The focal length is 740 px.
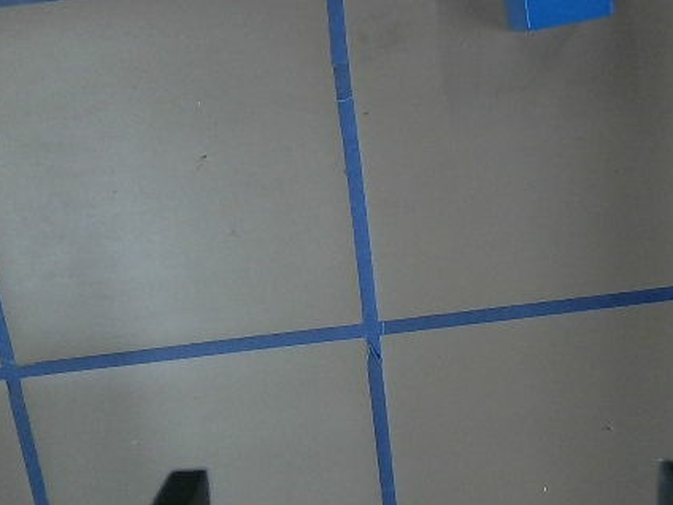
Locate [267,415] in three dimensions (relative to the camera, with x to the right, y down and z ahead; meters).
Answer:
(-0.048, 0.113, 0.523)

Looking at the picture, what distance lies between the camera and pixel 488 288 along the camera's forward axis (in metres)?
0.494

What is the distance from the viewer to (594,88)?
45.6cm

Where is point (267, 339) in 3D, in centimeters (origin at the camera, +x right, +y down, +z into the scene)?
(-4.7, 5.8, 50.8)

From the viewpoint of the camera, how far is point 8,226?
0.487 metres

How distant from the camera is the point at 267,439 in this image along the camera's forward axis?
528mm

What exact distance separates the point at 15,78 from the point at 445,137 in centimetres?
27.0

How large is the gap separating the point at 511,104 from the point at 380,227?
116 millimetres

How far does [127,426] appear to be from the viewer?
0.526 meters

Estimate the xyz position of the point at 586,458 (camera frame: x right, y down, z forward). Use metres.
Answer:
(0.179, 0.147, 0.529)

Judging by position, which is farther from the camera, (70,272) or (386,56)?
(70,272)

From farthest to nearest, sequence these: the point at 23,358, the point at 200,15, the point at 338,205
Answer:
the point at 23,358 → the point at 338,205 → the point at 200,15

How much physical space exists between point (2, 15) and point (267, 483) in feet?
1.164

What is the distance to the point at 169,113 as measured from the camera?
0.466m

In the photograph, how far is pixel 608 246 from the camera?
0.485 m

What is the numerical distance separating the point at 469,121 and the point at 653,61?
122 millimetres

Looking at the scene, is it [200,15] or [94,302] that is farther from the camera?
[94,302]

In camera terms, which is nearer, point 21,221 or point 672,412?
point 21,221

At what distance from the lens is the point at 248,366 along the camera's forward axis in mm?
512

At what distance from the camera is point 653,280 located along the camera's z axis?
49.1 cm

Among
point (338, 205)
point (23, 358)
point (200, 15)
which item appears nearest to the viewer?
point (200, 15)

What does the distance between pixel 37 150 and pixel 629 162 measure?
14.91 inches
